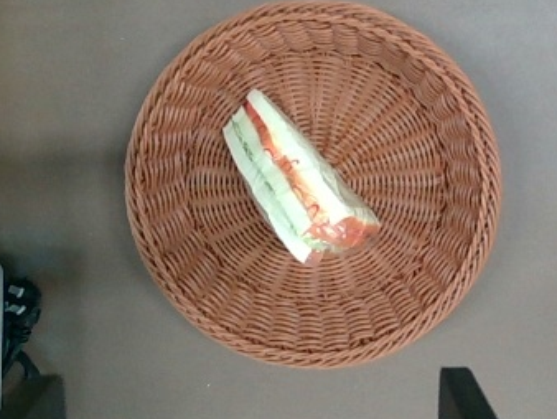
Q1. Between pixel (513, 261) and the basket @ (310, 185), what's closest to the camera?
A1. The basket @ (310, 185).

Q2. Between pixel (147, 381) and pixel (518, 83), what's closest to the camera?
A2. Pixel (518, 83).

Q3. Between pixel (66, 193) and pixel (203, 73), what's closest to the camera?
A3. Pixel (203, 73).

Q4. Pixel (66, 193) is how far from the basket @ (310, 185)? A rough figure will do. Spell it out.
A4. Two hundred forty-six millimetres.

